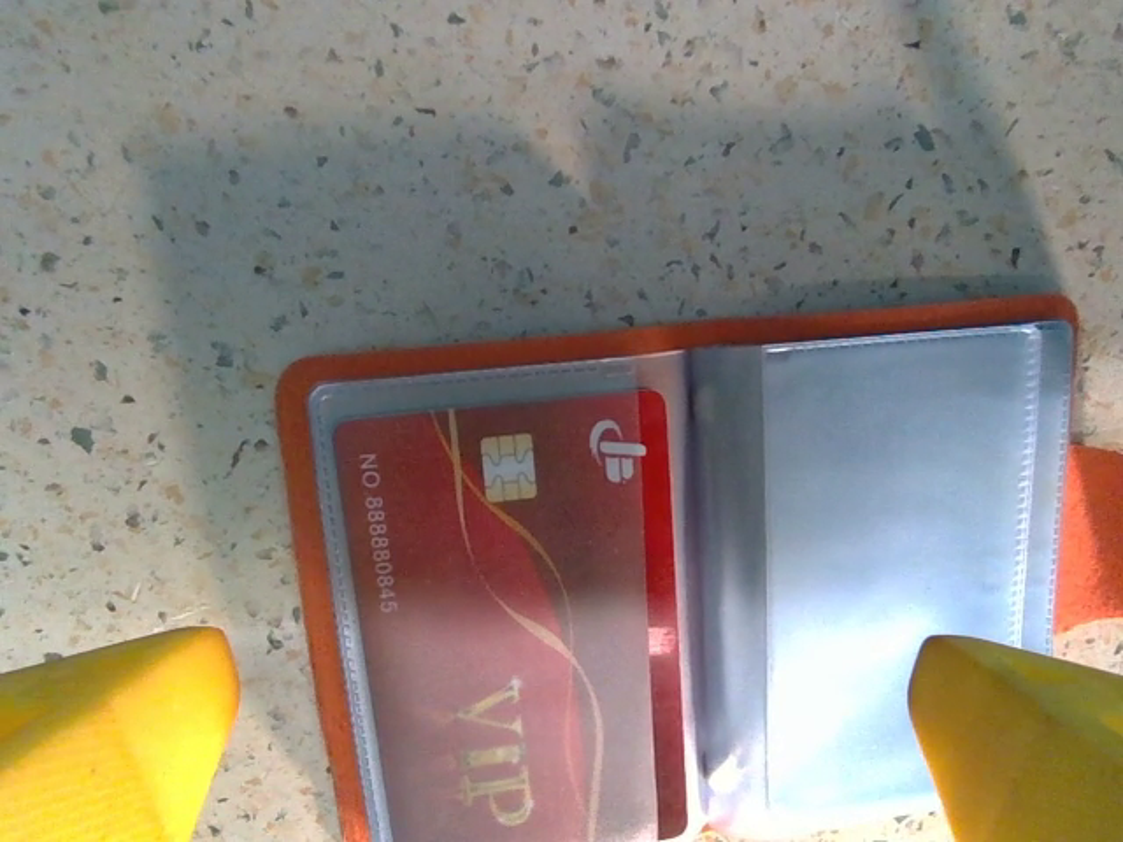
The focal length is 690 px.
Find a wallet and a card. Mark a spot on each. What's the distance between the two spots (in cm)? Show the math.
Wallet: pixel (629, 577), depth ≈ 11.7 cm
Card: pixel (513, 539), depth ≈ 11.4 cm
Gap in the image plane ≈ 2.1 cm
Depth gap = 11.7 − 11.4 = 0.3 cm
Total distance = √(gap in the image plane² + depth gap²) = √(2.1² + 0.3²) = 2.1 cm
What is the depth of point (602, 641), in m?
0.119
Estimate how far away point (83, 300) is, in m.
0.110
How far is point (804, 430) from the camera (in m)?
0.117
